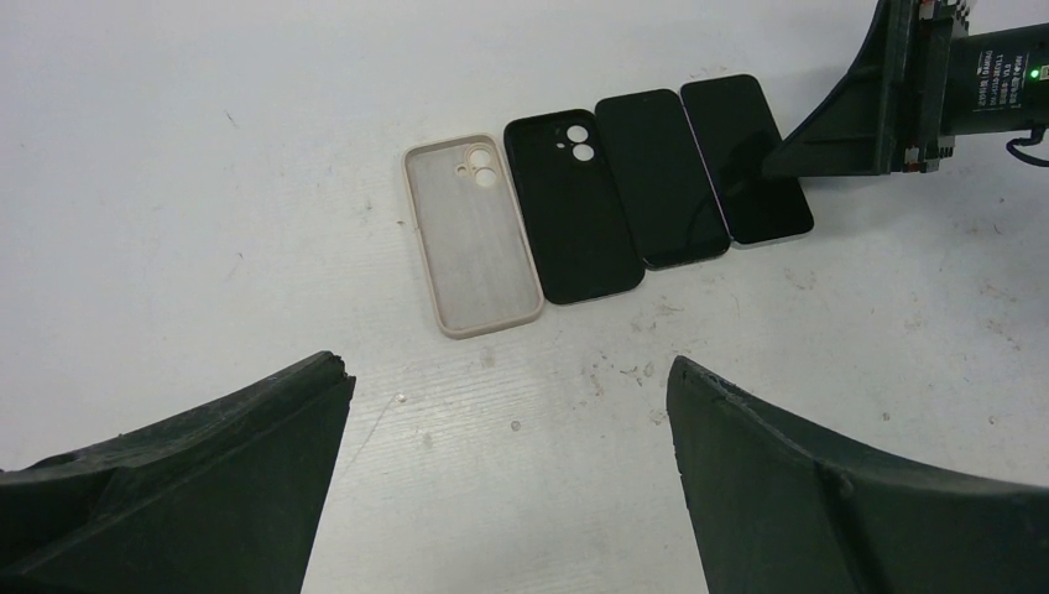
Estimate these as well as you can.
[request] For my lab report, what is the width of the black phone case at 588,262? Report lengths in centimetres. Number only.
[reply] 7.4
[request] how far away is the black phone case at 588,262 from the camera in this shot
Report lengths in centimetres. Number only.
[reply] 38.7
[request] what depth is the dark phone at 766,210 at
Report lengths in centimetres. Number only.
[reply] 40.8
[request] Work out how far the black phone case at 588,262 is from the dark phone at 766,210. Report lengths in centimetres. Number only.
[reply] 14.7
